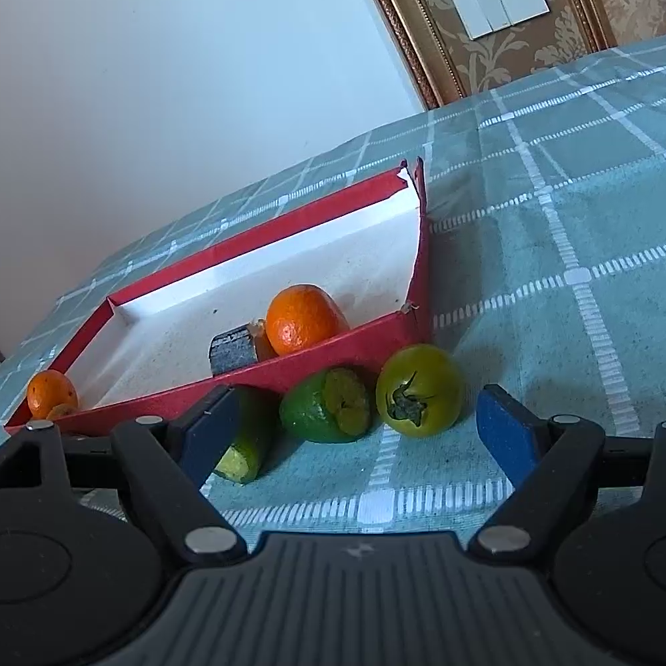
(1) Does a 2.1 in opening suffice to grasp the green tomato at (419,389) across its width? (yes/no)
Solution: yes
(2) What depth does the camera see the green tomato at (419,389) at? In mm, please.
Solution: 166 mm, roughly.
